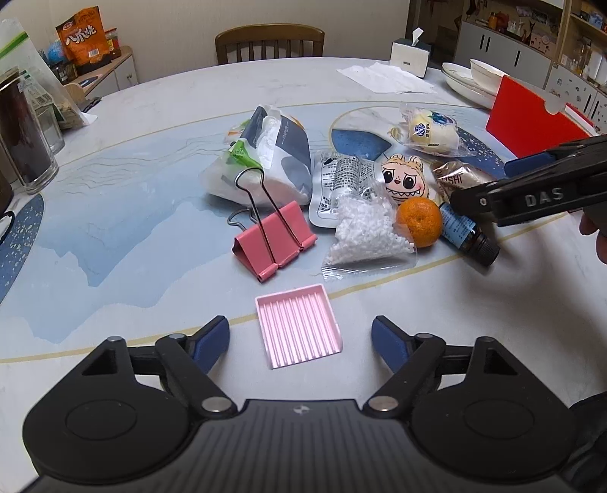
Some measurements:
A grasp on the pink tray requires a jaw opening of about 0.044m.
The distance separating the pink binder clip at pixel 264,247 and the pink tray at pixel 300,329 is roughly 0.057m.
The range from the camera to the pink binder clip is 0.184m.
